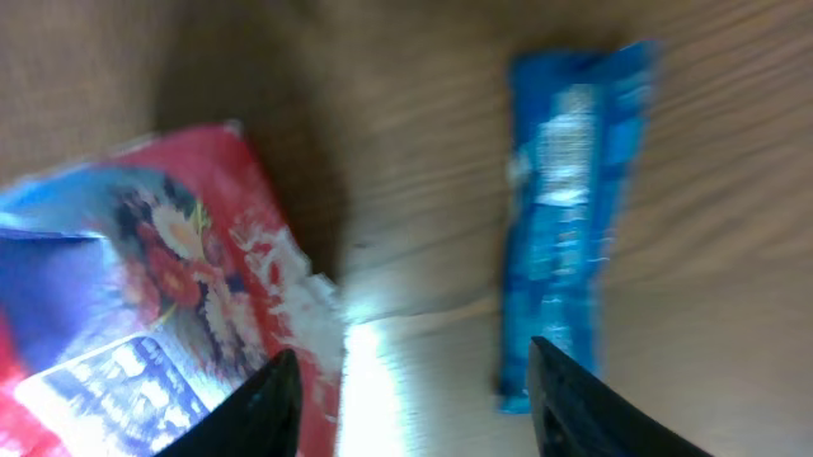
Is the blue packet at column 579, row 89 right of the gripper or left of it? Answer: right
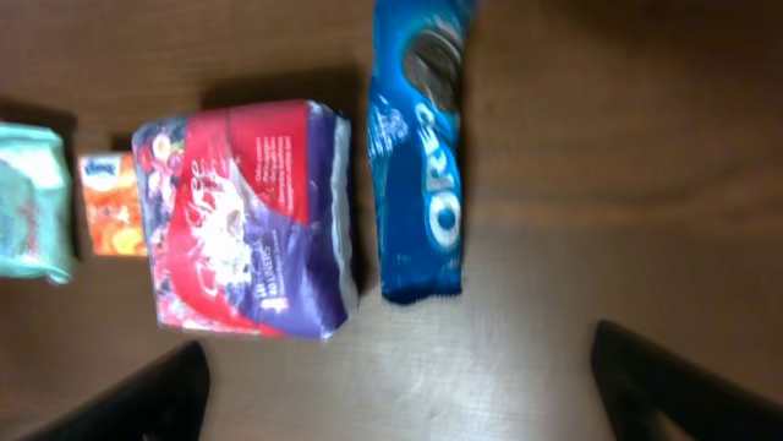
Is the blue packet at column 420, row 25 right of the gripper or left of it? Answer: right
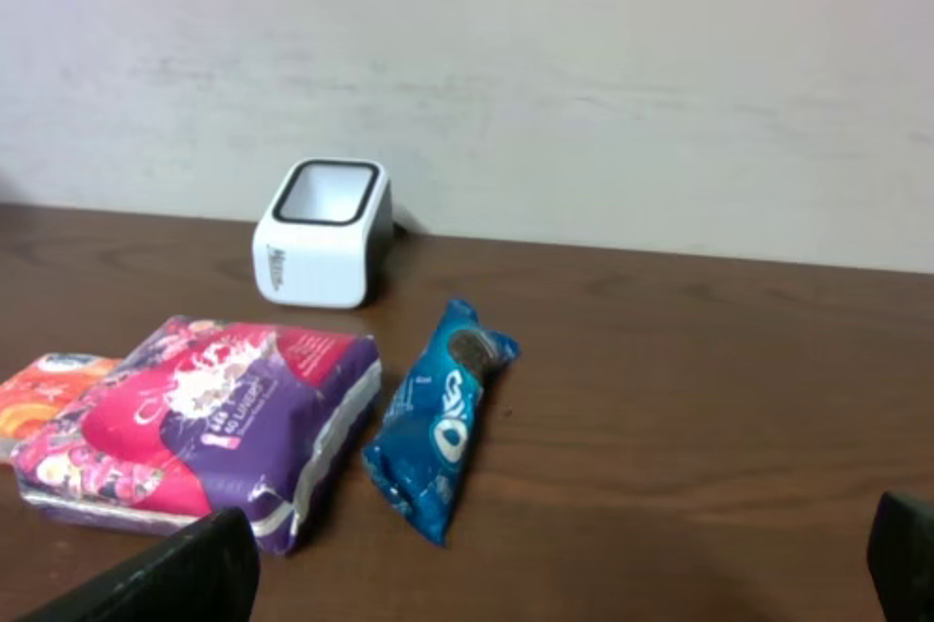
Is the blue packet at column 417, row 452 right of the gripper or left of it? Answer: left
